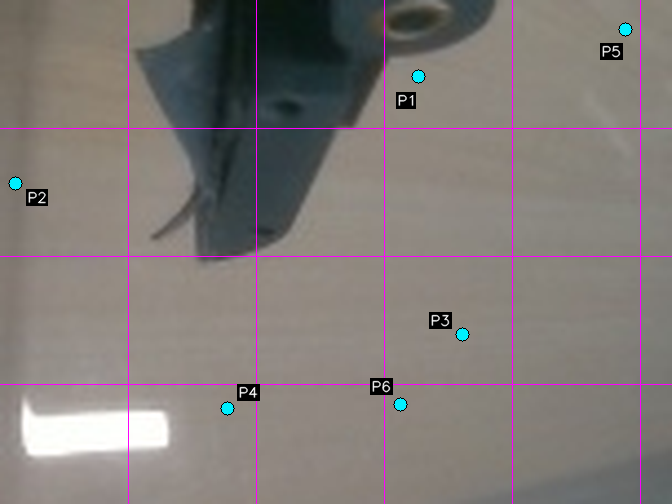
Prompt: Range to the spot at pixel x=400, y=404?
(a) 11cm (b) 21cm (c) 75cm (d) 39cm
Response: (b) 21cm

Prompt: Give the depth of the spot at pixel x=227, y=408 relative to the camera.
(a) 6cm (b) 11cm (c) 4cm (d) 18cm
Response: (d) 18cm

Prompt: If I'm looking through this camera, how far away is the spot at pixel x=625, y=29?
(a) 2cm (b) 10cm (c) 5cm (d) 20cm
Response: (d) 20cm

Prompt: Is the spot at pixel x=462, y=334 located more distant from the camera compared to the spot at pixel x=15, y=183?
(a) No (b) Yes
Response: (b) Yes

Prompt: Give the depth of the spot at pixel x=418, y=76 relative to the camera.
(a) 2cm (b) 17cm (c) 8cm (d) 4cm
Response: (b) 17cm

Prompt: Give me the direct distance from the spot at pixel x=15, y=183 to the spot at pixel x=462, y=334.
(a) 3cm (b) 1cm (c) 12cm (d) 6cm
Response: (c) 12cm

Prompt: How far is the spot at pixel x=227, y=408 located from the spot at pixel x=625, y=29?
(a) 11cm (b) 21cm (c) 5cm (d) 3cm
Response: (a) 11cm

